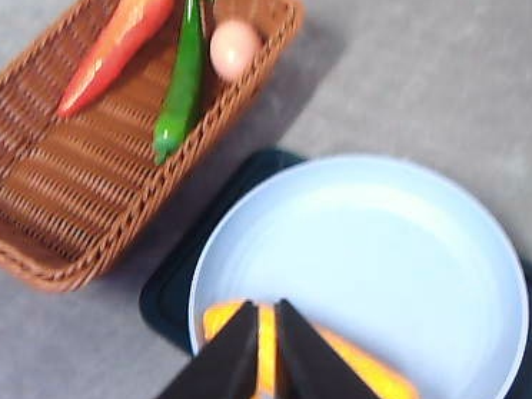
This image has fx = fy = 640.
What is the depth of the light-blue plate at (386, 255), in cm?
38.6
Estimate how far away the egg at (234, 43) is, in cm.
52.8
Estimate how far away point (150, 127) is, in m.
0.523
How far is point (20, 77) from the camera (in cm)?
52.4
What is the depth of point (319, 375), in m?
0.089
